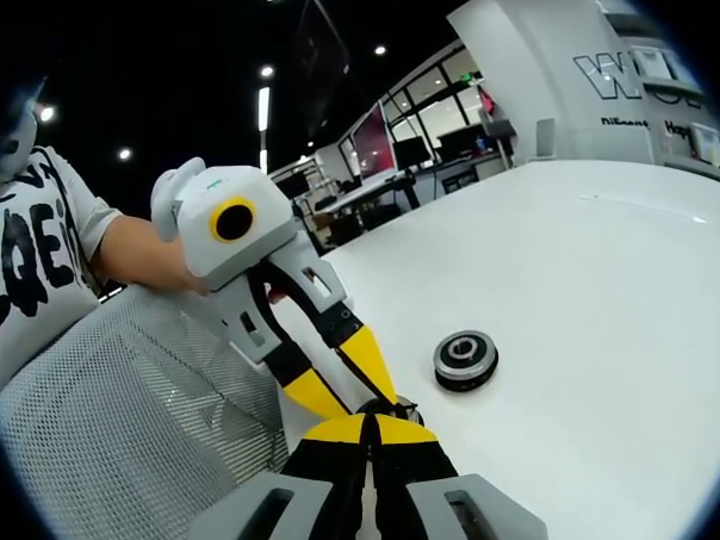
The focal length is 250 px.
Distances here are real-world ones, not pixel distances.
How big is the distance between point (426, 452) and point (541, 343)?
12.6cm

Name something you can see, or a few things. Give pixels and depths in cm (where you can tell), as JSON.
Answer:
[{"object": "rubber ring", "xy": [399, 405]}, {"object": "wheel", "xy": [465, 359], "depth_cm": 13.8}]

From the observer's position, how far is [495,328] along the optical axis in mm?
175

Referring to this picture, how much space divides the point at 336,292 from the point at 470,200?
1.798 ft

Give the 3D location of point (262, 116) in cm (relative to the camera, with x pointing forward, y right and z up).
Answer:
(248.9, -118.5, 188.9)

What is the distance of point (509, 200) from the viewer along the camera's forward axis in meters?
0.46

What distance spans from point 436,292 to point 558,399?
176 mm

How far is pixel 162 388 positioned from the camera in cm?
14.1

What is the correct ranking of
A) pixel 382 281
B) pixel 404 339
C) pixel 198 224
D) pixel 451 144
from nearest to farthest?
pixel 198 224 < pixel 404 339 < pixel 382 281 < pixel 451 144

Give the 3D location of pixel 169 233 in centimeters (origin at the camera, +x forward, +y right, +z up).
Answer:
(13.2, -12.7, 2.7)

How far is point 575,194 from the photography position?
0.35 meters

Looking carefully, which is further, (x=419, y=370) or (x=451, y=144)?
(x=451, y=144)

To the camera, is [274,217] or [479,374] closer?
[479,374]

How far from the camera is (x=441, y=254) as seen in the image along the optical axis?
0.35 metres

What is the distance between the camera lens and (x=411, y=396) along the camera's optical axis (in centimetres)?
15.2

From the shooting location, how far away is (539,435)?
0.08 m

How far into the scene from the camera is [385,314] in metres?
0.27

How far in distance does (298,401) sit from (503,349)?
0.461 ft
